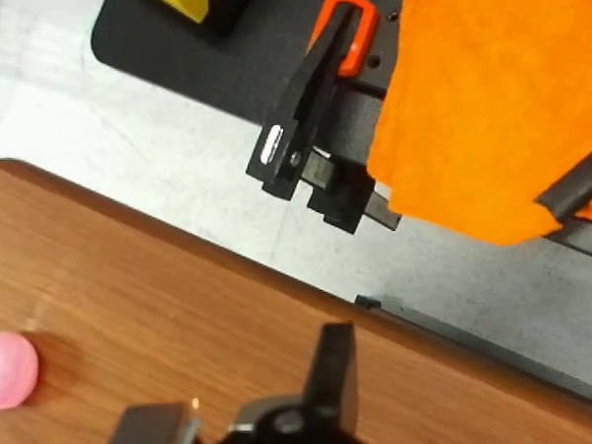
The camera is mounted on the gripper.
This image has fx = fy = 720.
What depth would a depth sensor at the camera report for the orange cloth at (x=573, y=61) (centimetres)? Return JSON.
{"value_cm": 30.5}
is the spot at pixel (x=80, y=40) further away than 280 centimetres from cam
Return JSON.
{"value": false}
how about the spot at pixel (x=417, y=19), is it farther than 70 centimetres from the camera
Return JSON.
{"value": false}
Next, the distance between the orange cloth at (x=573, y=61) and the spot at pixel (x=80, y=40). Give it in centimetres. Return JSON.
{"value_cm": 130.1}
Which is nearer in depth, the spot at pixel (x=320, y=25) or the spot at pixel (x=38, y=355)? Return JSON.
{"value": "spot at pixel (x=320, y=25)"}
Which is the closer of the two, the spot at pixel (x=225, y=277) or the spot at pixel (x=57, y=104)? Return JSON.
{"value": "spot at pixel (x=225, y=277)"}
How far does the camera sit from the spot at pixel (x=371, y=298) (centimetres)? Return JSON.
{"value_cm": 118.4}
Compute the norm of the vector from the spot at pixel (x=38, y=355) to the spot at pixel (x=417, y=19). Give it in centimetres. Return JSON.
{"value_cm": 28.2}
